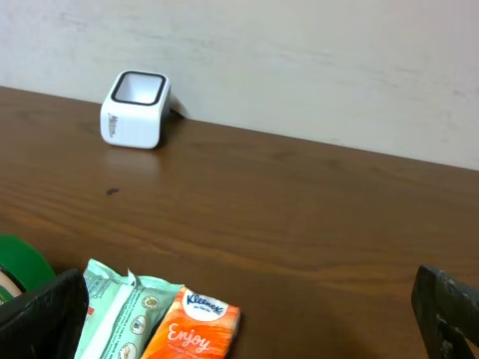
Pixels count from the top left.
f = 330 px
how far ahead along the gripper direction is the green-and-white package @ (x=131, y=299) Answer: 4.1 inches
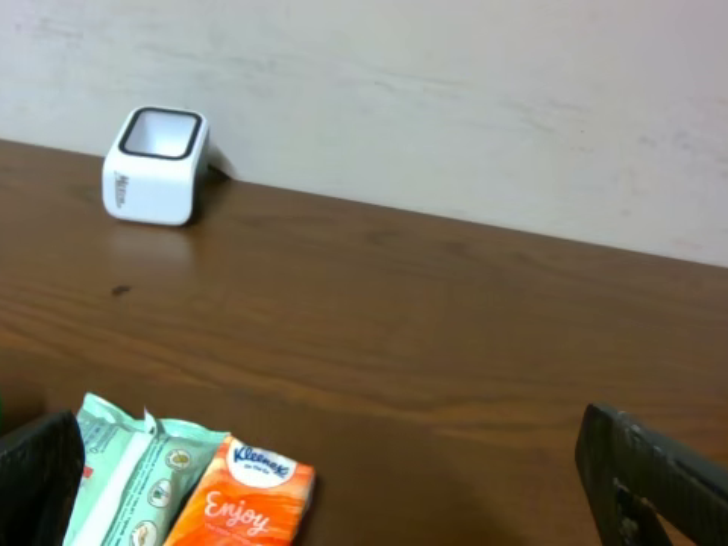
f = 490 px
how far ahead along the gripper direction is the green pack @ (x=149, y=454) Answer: 4.3 inches
